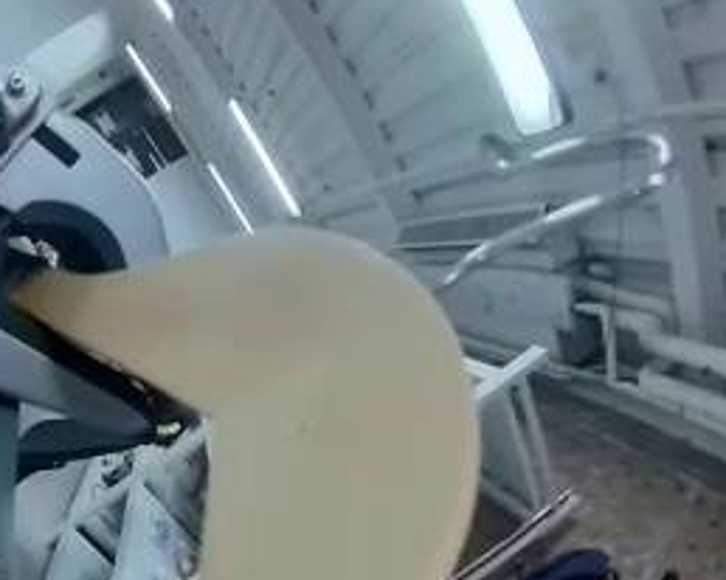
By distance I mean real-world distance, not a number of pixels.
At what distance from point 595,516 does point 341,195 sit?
3.330 m

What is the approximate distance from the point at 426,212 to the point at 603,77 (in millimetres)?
1665

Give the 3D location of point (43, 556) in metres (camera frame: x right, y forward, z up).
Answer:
(-1.488, 1.358, -1.171)

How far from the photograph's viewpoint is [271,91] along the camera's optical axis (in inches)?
157.55

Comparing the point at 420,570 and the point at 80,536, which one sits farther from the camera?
the point at 80,536

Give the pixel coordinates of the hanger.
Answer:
[322,513]

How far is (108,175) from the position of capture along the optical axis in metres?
0.134

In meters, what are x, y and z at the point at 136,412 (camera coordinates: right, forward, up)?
(-0.082, 0.135, -0.041)

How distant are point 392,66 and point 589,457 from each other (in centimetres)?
233.2

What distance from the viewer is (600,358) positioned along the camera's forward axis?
189.9 centimetres

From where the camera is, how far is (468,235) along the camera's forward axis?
233.1 cm

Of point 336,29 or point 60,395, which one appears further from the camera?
point 336,29

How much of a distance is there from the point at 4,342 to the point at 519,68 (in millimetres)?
1626

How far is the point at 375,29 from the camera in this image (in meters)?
2.508

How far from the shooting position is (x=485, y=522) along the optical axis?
4.969 ft

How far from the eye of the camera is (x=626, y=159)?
167.7 cm

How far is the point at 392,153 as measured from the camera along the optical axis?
10.231 ft

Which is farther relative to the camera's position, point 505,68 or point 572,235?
point 572,235
